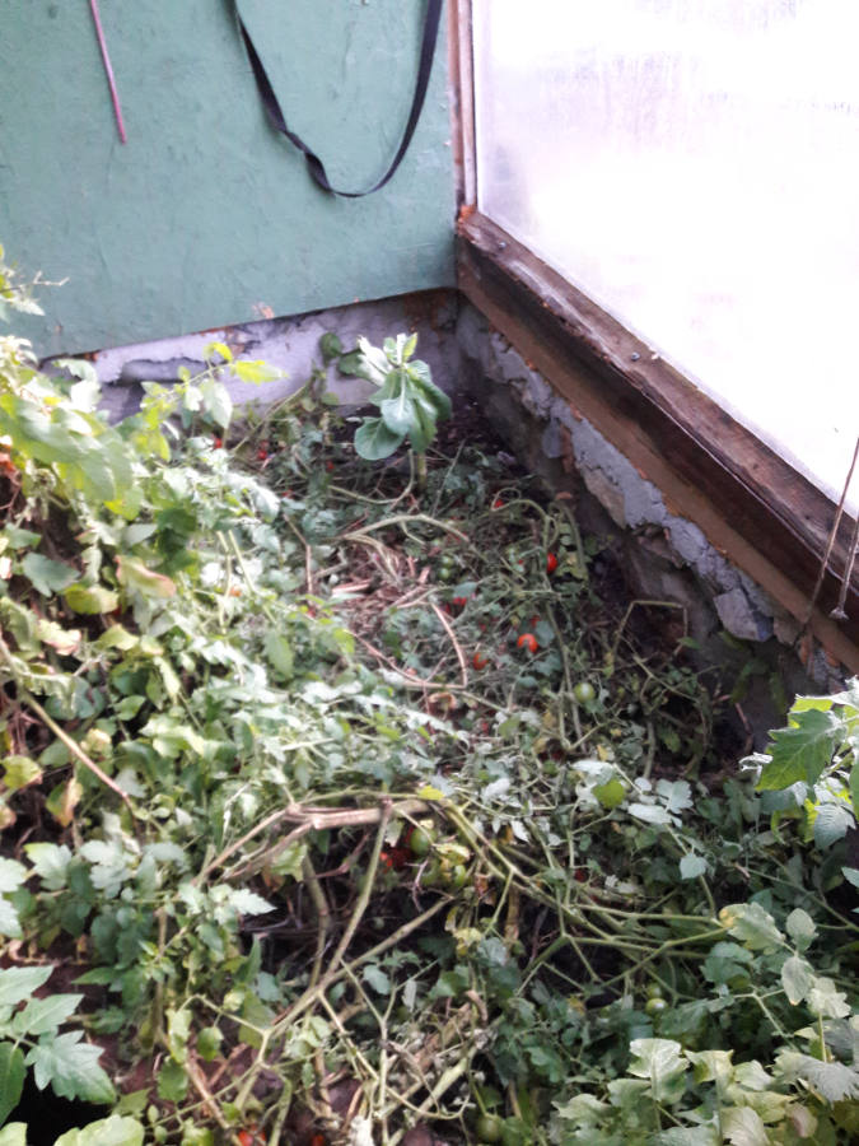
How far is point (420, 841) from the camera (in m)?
1.35
